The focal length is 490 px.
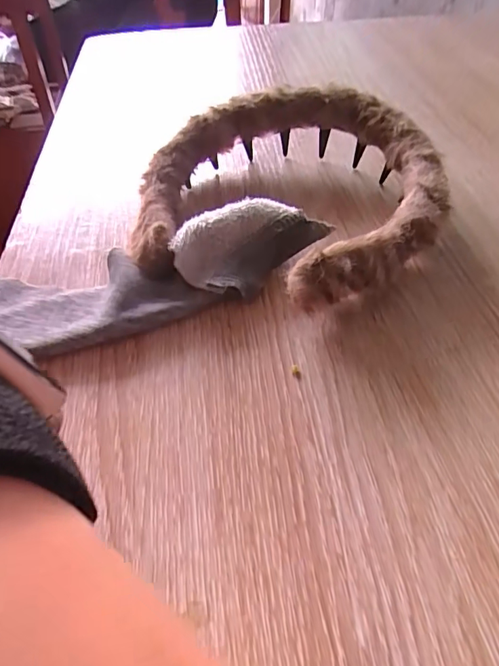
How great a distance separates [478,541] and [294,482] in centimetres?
5.5

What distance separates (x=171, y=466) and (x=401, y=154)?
0.198 meters

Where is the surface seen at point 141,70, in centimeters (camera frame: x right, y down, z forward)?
(-14.4, -34.9, 64.8)

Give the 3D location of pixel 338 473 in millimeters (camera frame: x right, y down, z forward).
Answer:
(29, 45, 156)

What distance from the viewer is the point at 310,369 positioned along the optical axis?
0.616 ft

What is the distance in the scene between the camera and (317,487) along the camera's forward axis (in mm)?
153

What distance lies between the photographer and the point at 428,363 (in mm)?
188

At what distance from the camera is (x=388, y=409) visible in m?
0.173

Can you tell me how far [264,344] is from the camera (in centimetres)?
19.7

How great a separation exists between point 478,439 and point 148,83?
0.696m

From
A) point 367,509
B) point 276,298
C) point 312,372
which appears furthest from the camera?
point 276,298

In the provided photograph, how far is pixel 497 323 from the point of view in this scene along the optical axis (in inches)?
8.06

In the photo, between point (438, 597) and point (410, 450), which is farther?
point (410, 450)

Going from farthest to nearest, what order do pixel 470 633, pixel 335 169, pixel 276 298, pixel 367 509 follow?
pixel 335 169 > pixel 276 298 > pixel 367 509 > pixel 470 633

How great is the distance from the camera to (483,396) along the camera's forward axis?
6.96 inches

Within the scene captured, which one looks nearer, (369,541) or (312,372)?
(369,541)

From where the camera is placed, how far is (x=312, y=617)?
12.8 cm

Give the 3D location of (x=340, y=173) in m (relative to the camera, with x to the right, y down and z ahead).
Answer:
(0.056, -0.098, 0.301)

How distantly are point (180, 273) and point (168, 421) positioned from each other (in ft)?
0.226

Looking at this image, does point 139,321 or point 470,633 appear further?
point 139,321

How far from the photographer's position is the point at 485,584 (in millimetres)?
133

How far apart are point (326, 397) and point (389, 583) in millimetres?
64

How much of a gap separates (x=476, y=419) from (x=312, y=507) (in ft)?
0.221
